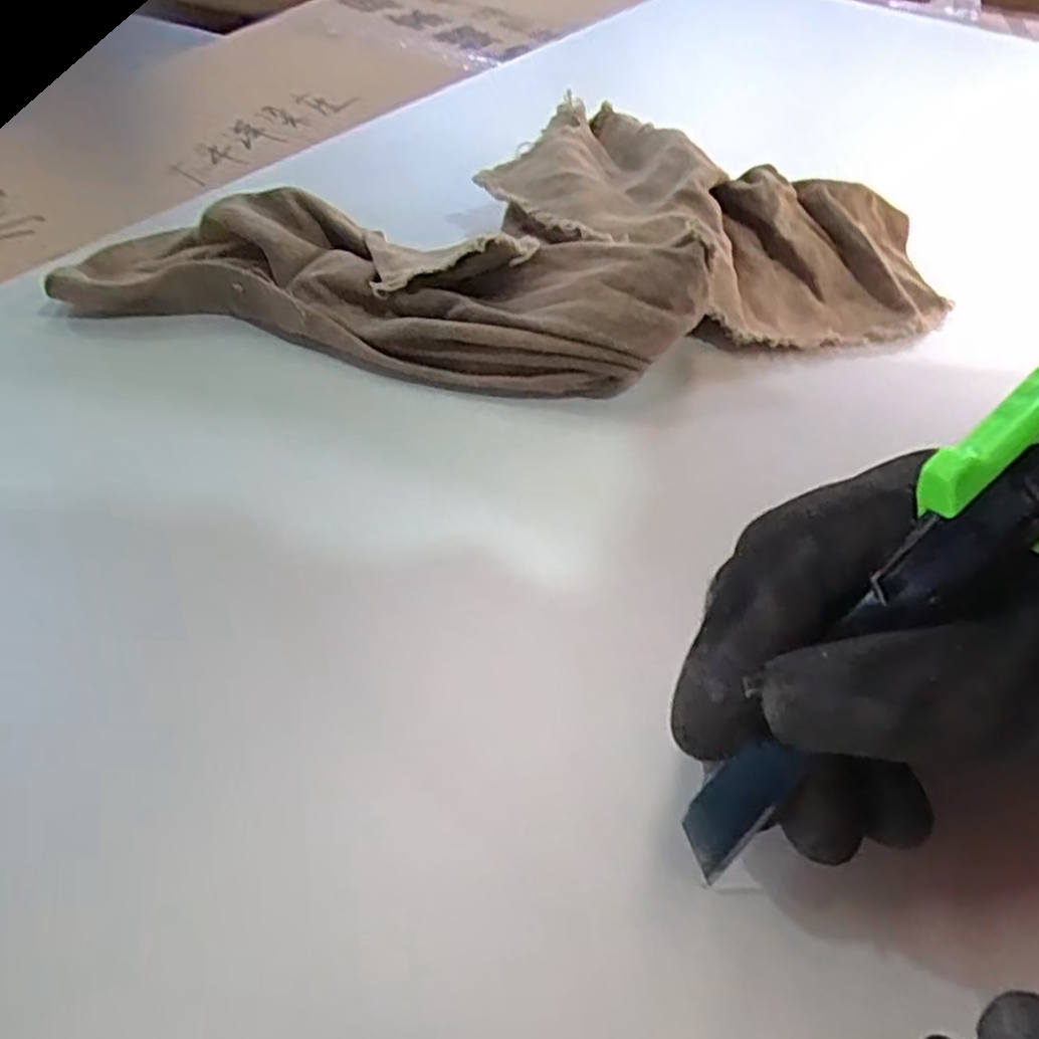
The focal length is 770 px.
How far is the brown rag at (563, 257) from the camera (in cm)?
33.1
